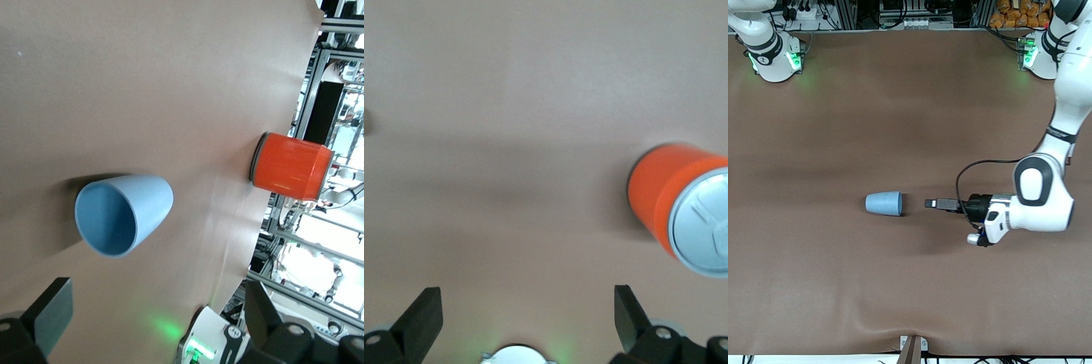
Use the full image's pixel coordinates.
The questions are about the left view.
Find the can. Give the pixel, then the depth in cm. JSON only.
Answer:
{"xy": [291, 165], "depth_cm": 83.1}

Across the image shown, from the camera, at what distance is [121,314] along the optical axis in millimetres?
461

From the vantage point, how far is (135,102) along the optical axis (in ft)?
1.10

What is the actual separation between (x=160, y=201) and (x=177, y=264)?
327mm

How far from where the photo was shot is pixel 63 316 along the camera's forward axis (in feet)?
0.46

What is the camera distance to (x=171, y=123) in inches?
16.45

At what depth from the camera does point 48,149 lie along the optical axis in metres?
0.25

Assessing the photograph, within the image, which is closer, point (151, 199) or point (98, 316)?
point (151, 199)

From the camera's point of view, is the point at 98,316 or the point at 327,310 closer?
the point at 98,316

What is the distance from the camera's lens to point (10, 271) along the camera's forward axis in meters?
0.25

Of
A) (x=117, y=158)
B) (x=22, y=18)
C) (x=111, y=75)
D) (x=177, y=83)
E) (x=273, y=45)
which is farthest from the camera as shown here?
(x=273, y=45)

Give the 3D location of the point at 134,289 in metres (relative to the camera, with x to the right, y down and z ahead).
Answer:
(-0.077, 0.175, 0.474)

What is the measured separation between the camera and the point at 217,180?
26.09 inches

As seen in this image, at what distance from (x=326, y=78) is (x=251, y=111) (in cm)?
147.7

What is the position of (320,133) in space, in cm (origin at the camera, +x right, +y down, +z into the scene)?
(84.5, -29.9, 180.4)

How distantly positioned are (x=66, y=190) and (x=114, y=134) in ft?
0.26

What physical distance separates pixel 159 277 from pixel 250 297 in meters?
0.43

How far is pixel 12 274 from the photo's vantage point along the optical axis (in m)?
0.26

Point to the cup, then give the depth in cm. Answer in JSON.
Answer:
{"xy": [123, 216], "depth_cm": 33.9}
